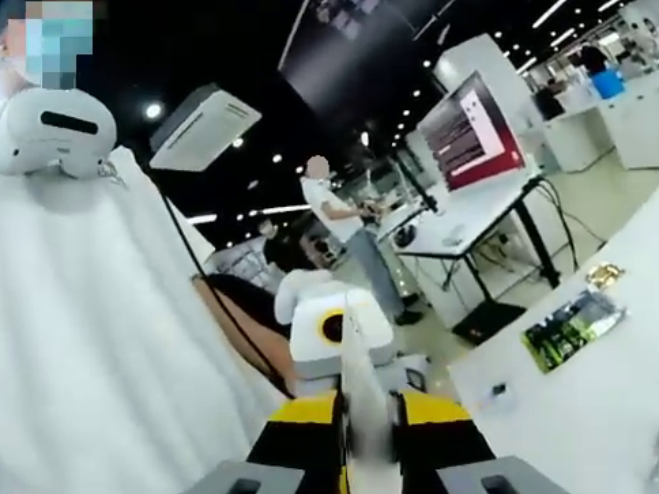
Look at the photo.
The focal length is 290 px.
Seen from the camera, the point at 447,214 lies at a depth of 67.5 centimeters.
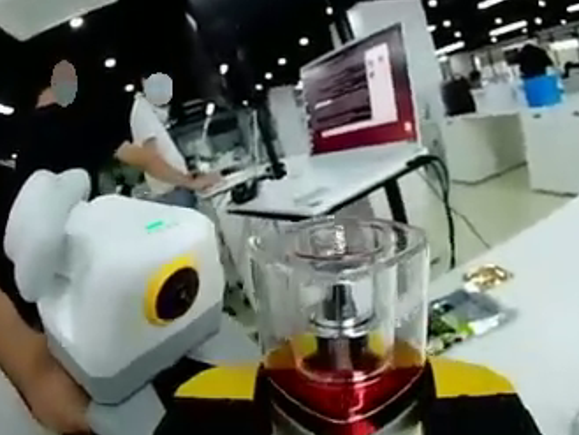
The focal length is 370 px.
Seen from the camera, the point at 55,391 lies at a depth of 12.4 centimeters.
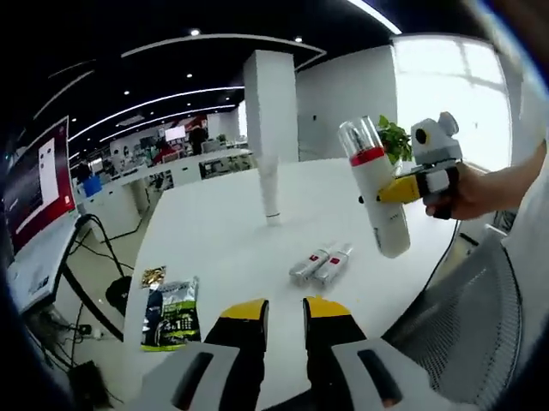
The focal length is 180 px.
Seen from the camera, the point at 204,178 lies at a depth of 393.8 centimeters.
